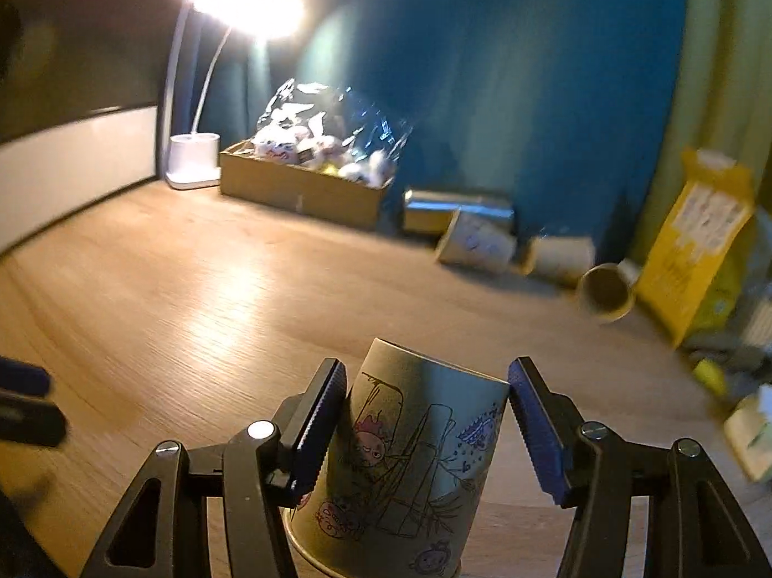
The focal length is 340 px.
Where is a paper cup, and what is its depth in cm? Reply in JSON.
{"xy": [475, 243], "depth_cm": 39.7}
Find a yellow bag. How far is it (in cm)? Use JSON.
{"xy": [694, 270], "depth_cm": 35.9}
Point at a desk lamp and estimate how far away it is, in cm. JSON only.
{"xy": [257, 5], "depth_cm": 34.9}
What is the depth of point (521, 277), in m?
0.454
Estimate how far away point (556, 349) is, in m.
0.322
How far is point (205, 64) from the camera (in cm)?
41.6
